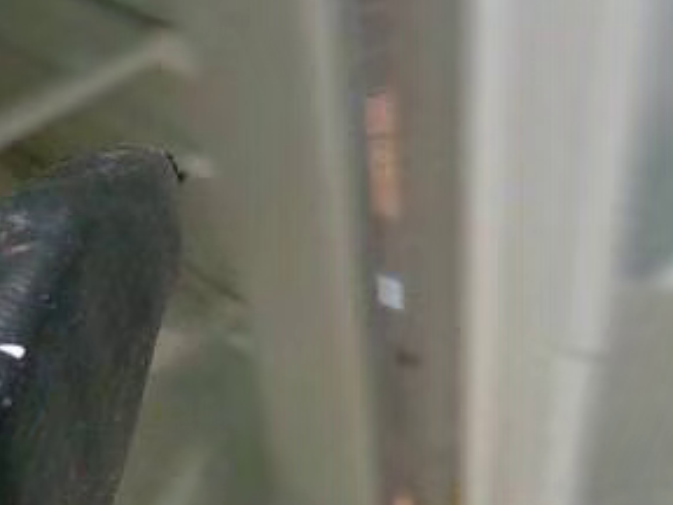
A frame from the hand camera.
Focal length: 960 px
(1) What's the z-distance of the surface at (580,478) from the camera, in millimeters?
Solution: About 430 millimeters.
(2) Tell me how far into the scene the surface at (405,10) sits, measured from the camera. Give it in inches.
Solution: About 14.0 inches.
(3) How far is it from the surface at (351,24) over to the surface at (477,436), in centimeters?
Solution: About 23.4 centimeters.
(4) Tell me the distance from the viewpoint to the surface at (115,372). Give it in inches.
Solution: About 3.4 inches.
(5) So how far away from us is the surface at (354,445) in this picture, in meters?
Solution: About 0.602 meters.
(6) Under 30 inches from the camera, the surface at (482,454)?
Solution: Yep.
